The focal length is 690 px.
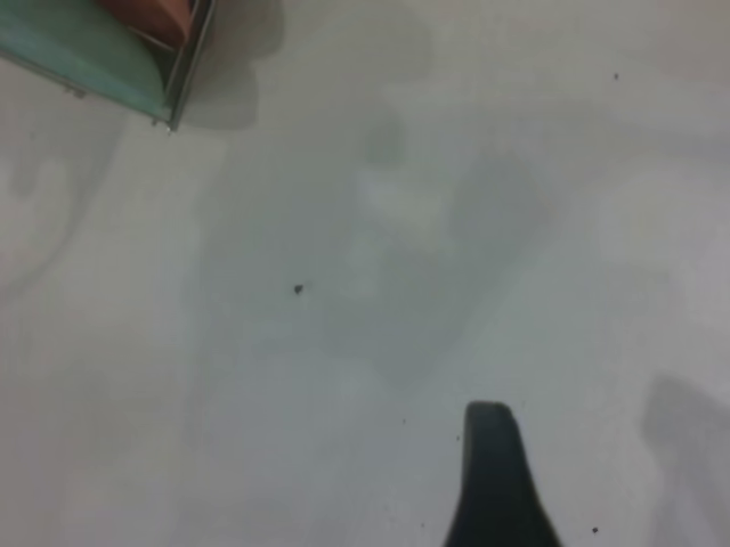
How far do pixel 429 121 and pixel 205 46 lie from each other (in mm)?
142

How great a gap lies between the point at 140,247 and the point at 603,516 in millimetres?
254

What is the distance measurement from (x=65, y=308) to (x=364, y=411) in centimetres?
19.7

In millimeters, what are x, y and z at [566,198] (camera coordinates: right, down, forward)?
(76, -30, 256)

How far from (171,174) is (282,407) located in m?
0.139

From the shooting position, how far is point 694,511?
8.70 inches

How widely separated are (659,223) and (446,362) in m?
0.091

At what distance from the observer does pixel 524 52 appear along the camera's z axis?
0.895ft

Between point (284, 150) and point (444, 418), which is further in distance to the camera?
point (284, 150)

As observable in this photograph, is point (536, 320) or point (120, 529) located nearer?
point (536, 320)

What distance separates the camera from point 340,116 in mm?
313

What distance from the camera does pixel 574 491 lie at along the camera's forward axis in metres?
0.240

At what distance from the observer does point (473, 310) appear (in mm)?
267

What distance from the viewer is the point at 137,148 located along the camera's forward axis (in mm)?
376

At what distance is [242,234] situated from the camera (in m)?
0.332

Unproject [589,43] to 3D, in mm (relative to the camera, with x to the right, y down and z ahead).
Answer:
(86, -88, 261)

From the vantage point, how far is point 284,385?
0.306 metres

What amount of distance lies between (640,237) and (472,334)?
0.069 meters

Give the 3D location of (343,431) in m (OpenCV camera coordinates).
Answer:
(-0.006, 0.063, 0.288)

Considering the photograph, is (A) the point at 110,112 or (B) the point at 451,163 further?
(A) the point at 110,112

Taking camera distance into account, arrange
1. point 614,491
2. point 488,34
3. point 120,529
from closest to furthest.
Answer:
1. point 614,491
2. point 488,34
3. point 120,529

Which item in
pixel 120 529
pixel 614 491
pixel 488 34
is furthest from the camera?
pixel 120 529

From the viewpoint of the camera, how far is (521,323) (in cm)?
25.7
